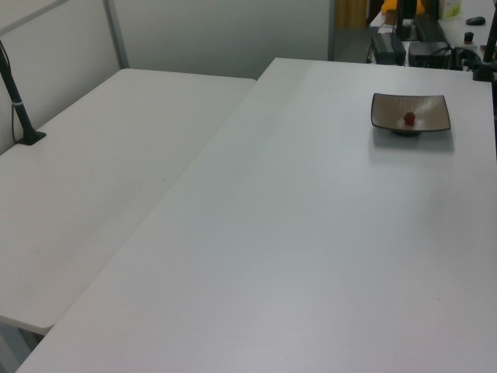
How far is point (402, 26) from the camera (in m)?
0.979
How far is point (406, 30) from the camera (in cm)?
98.1
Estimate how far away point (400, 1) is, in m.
0.985
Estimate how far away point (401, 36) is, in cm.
99.2
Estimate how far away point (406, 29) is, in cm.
98.0
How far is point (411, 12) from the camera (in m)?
0.953
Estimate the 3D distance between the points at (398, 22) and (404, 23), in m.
0.100
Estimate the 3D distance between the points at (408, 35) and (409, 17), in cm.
3.8
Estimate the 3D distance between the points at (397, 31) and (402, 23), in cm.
9.5
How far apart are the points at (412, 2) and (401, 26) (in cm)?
5.4
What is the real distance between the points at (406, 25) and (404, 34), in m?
0.018
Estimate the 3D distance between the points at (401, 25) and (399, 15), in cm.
9.3
